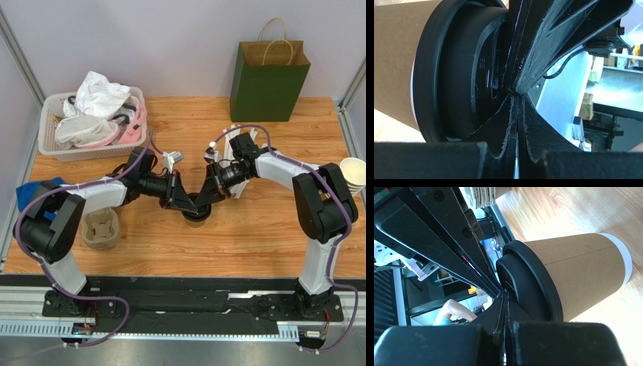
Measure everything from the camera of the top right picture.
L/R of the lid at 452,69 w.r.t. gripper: Left.
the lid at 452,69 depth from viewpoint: 4.2 in.
